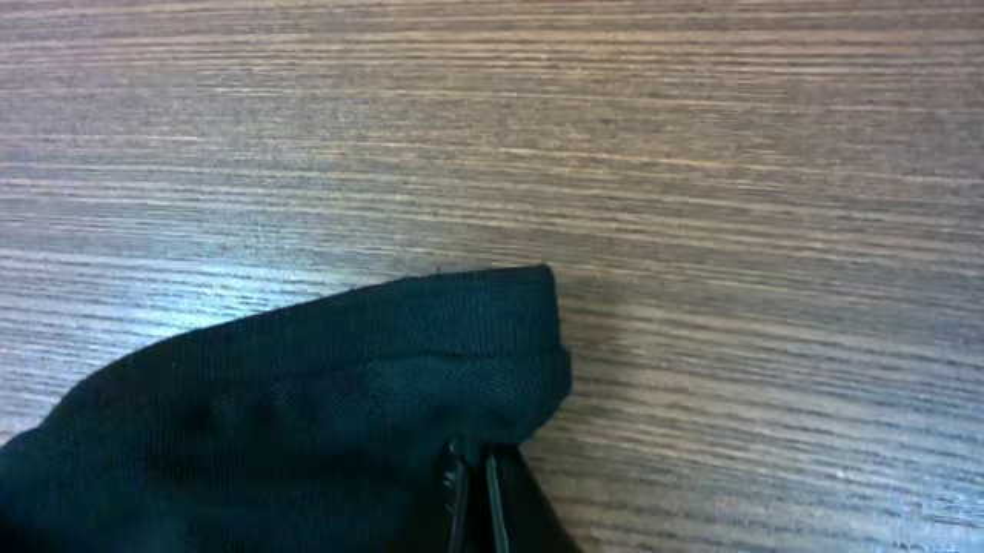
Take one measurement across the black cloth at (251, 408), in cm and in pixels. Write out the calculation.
Real size ≈ 10.9 cm
Opposite edges: (54, 408), (557, 408)
Size in the image = 557 − 54 = 503 px
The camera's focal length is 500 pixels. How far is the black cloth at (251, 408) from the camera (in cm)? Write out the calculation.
Distance = focal length × real size ÷ size in the image = 500 × 10.9 ÷ 503 = 10.8 cm
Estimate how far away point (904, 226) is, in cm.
9.8
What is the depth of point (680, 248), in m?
0.10
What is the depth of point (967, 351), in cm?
9.2
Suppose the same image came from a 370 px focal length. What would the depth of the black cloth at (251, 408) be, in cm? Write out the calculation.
Distance = focal length × real size ÷ size in the image = 370 × 10.9 ÷ 503 = 8.0 cm
